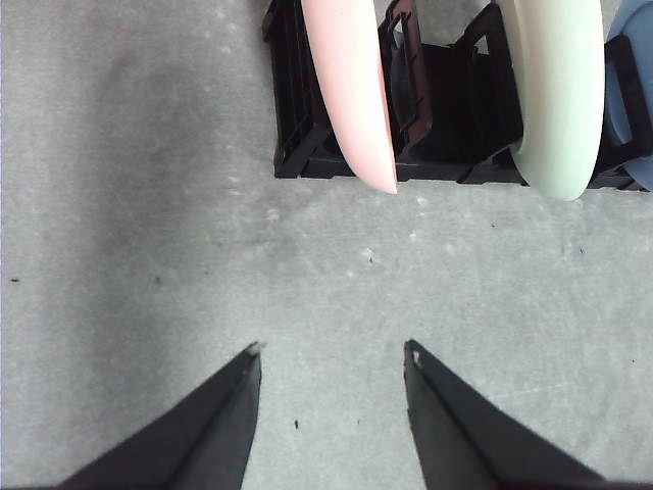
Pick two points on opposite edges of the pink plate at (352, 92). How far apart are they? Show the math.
True span ≈ 3.0 cm
Opposite edges: (323, 100), (385, 91)
Span in pixels = √((385 − 323)² + (100 − 91)²) = 63 px
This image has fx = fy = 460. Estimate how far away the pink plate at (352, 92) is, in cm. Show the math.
Depth = focal length × true span ÷ span in pixels = 460 × 3.0 ÷ 63 = 21.9 cm
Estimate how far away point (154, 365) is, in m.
0.27
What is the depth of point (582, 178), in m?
0.28
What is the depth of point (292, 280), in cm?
31.5
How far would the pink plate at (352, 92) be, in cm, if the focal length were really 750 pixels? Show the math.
Depth = focal length × true span ÷ span in pixels = 750 × 3.0 ÷ 63 = 35.7 cm
